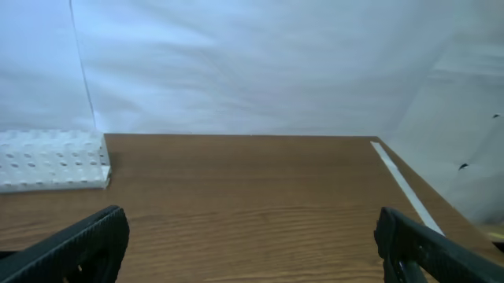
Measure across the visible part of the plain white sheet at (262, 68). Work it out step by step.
Real size ≈ 83.3 cm
Opposite edges: (84, 68), (430, 68)
Size in pixels = 430 − 84 = 346 px
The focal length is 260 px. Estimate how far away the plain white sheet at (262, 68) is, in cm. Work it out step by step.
Depth = focal length × real size / size in pixels = 260 × 83.3 / 346 = 62.6 cm
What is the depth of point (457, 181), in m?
0.983
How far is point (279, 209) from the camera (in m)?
0.479
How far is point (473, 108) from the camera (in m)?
0.788
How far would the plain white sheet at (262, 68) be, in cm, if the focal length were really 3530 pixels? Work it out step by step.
Depth = focal length × real size / size in pixels = 3530 × 83.3 / 346 = 849.9 cm
